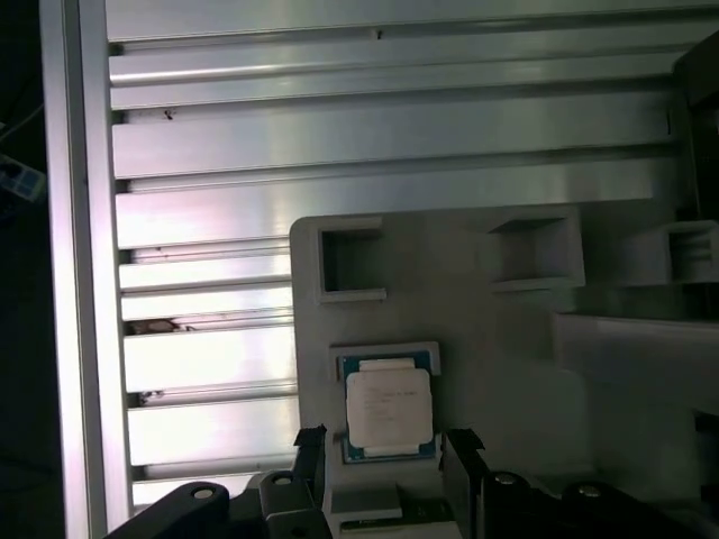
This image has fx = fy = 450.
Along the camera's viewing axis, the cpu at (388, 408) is 0.225 m out.
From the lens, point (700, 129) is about 0.239 m away.
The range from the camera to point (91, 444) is 0.241 m.
